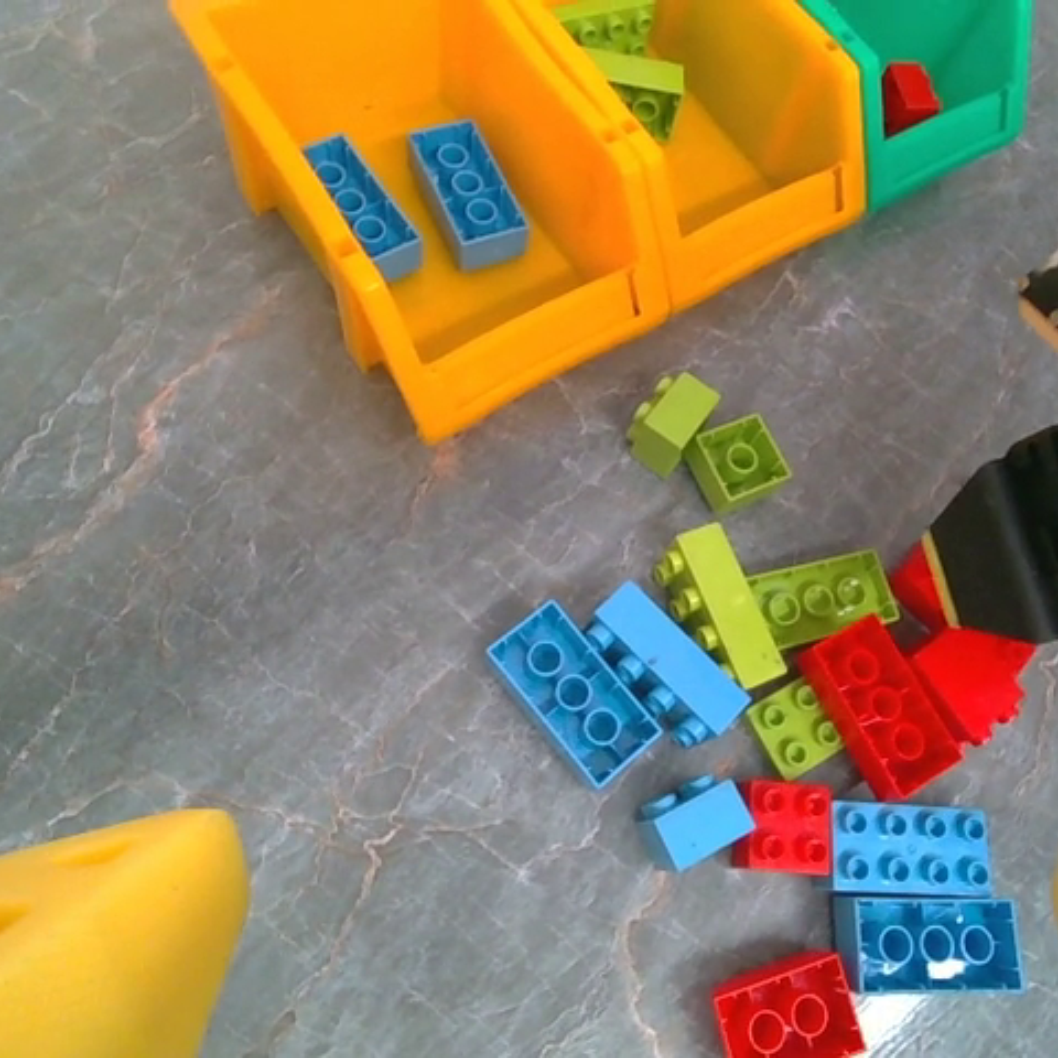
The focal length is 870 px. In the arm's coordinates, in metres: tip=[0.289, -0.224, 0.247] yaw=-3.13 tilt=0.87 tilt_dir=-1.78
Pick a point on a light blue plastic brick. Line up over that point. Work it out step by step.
Light blue plastic brick: at (547, 662)
Where the gripper would land: (491, 873)
Error right in the image ≈ 0.015 m
Error up in the image ≈ 0.074 m
Image right, in the arm's axes = (cos(yaw), sin(yaw)) = (cos(-3.13), sin(-3.13)) = (-1.000, -0.012)
Image up, in the arm's axes = (-sin(yaw), cos(yaw)) = (0.012, -1.000)
Move = error right × image right + error up × image up = 0.015 × (-1.000, -0.012) + 0.074 × (0.012, -1.000) = (-0.014, -0.074) m
Target = tip + move = (0.289, -0.224) + (-0.014, -0.074) = (0.275, -0.298) m
Length of the move = √((-0.014)² + (-0.074)²) = 0.075 m
Already lined up (within 0.02 m)? 0.075 ≥ 0.02, so no
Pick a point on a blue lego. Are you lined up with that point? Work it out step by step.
Blue lego: at (386, 232)
Where the gripper would land: (491, 873)
Error right in the image ≈ -0.060 m
Error up in the image ≈ 0.250 m
Image right, in the arm's axes = (cos(yaw), sin(yaw)) = (cos(-3.13), sin(-3.13)) = (-1.000, -0.012)
Image up, in the arm's axes = (-sin(yaw), cos(yaw)) = (0.012, -1.000)
Move = error right × image right + error up × image up = -0.060 × (-1.000, -0.012) + 0.250 × (0.012, -1.000) = (0.063, -0.249) m
Target = tip + move = (0.289, -0.224) + (0.063, -0.249) = (0.352, -0.473) m
Length of the move = √(0.063² + (-0.249)²) = 0.257 m
Lined up (within 0.02 m)? 0.257 ≥ 0.02, so no
